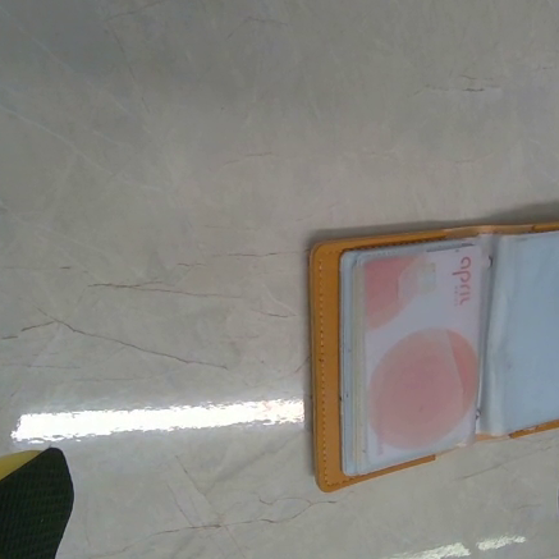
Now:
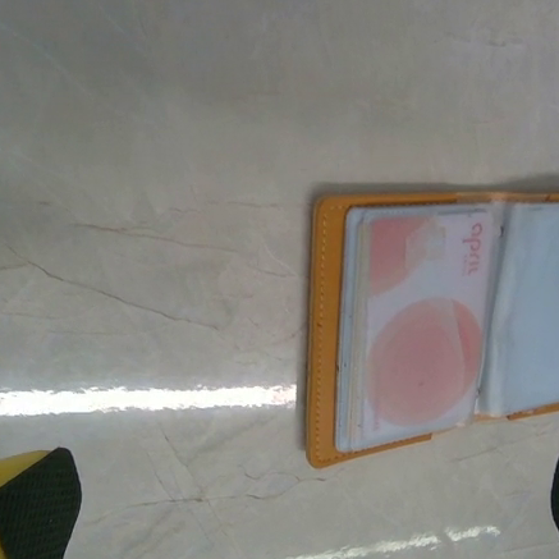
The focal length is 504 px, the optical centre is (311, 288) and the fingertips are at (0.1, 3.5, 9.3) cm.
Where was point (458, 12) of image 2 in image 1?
[436, 65]
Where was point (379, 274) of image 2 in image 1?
[374, 310]
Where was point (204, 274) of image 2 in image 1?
[212, 320]
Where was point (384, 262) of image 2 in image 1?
[378, 299]
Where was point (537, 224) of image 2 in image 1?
[524, 254]
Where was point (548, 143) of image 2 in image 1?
[531, 175]
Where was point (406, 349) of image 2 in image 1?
[405, 377]
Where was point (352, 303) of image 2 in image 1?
[350, 339]
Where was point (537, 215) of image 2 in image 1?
[524, 245]
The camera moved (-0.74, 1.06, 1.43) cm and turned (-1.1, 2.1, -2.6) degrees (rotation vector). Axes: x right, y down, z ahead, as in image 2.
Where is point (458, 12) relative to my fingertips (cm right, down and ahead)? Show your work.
Same point in image 1: (436, 65)
Lens distortion: small
Without the rotation = (436, 65) rotated by (1.1, -2.1, 2.6) degrees = (428, 61)
Disparity in y = 61 - 12 = 49 px
Pixels from centre = 61 - 288 = -227 px
Depth = (focal length * move down - pixels from centre * move ahead) / disparity = (504 * 1.06 - (-227) * 1.43) / 49 = (534.24 - (-324.61)) / 49 = 858.85 / 49 = 17.5 cm
Right of the camera ≈ 5.2 cm
Down from the camera ≈ -9.7 cm
From the fingertips = (right, down, depth) - fingertips = (5.2, -9.7, 17.5) - (0.1, 3.5, 9.3) = (5.1, -13.2, 8.2) cm
Between the fingers? no
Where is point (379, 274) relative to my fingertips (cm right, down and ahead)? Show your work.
Same point in image 1: (374, 310)
Lens distortion: small
Without the rotation = (374, 310) rotated by (1.1, -2.1, 2.6) degrees = (354, 303)
Disparity in y = 303 - 274 = 29 px
Pixels from centre = 303 - 288 = 15 px
Depth = (focal length * move down - pixels from centre * move ahead) / disparity = (504 * 1.06 - 15 * 1.43) / 29 = (534.24 - 21.45) / 29 = 512.79 / 29 = 17.7 cm
Right of the camera = (x - centre x) * depth / focal length = (379 - 311) * 17.7 / 504 = 2.4 cm
Down from the camera = (y - centre y) * depth / focal length = (274 - 288) * 17.7 / 504 = -0.5 cm
From the fingertips = (right, down, depth) - fingertips = (2.4, -0.5, 17.7) - (0.1, 3.5, 9.3) = (2.3, -4.0, 8.4) cm
Between the fingers? no
